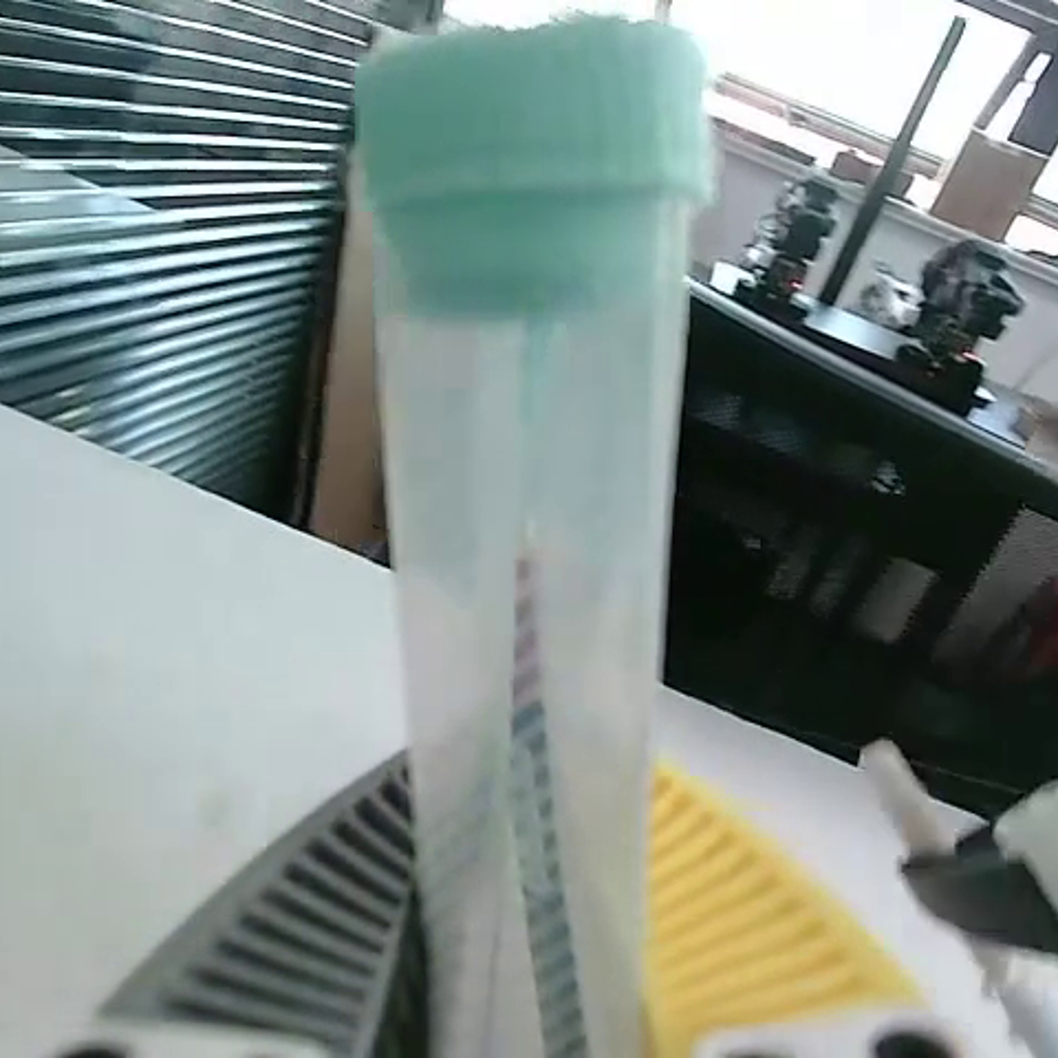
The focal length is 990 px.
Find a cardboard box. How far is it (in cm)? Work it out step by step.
Location: (990, 181)
Edges: (949, 169), (1026, 202)
Size in pixels = sqrt((1026 - 949)^2 + (202 - 169)^2) = 84 px
Physical size: about 15.9 cm
Depth = focal length * physical size / size in pixels = 990 * 15.9 / 84 = 187.4 cm
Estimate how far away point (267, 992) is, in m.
0.118
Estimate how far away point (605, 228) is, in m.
0.099
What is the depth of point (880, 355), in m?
1.263
